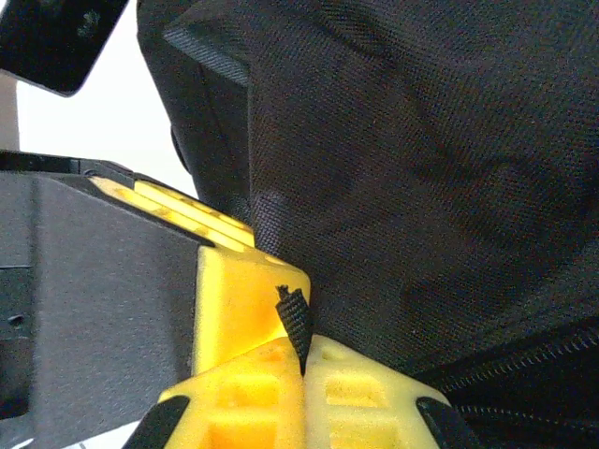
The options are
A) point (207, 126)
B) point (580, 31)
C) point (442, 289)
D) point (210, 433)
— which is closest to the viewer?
point (210, 433)

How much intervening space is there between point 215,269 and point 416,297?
6.7 cm

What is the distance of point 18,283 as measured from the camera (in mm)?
80

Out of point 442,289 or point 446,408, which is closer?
point 446,408

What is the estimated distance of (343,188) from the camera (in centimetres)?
12.4

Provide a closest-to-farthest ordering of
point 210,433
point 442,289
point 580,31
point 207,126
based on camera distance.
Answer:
point 210,433 < point 580,31 < point 442,289 < point 207,126

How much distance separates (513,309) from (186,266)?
0.274 ft

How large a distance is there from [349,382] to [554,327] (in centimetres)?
5.5

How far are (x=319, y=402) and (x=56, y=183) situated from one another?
0.07 m

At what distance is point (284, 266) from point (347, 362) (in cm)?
3.4

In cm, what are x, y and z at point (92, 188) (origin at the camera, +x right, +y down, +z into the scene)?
(-4.7, -0.8, 8.3)

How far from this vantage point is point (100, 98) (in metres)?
0.30

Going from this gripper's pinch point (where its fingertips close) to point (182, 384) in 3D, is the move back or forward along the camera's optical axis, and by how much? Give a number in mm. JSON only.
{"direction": "back", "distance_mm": 26}

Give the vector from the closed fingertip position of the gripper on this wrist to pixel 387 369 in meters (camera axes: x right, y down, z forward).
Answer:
(0.017, -0.005, -0.020)

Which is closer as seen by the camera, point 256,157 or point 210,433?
point 210,433

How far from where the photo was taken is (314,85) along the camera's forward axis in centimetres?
12.2

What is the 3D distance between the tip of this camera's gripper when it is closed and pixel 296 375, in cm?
2.3

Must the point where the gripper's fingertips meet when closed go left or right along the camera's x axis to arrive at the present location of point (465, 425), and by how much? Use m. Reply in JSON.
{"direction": "right", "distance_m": 0.025}

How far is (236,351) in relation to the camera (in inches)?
3.39

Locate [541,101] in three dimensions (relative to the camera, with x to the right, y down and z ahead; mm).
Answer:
(60, -30, 89)

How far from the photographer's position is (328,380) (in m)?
0.07

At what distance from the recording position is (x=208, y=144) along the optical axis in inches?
6.73

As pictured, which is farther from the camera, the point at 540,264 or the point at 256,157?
the point at 256,157

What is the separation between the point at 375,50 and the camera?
0.375 ft

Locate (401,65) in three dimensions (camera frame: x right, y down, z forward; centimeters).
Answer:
(3.1, -4.7, 10.9)

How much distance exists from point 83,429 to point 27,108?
1.251 ft

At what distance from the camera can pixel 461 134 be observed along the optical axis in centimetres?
10.1
